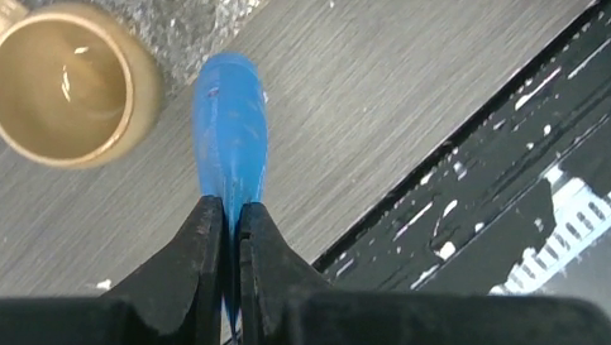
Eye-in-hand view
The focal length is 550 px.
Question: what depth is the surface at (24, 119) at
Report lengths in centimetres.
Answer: As far as I can tell, the surface at (24, 119) is 31.0 cm from the camera.

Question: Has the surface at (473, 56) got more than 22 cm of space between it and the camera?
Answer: yes

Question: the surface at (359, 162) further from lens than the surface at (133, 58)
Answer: yes

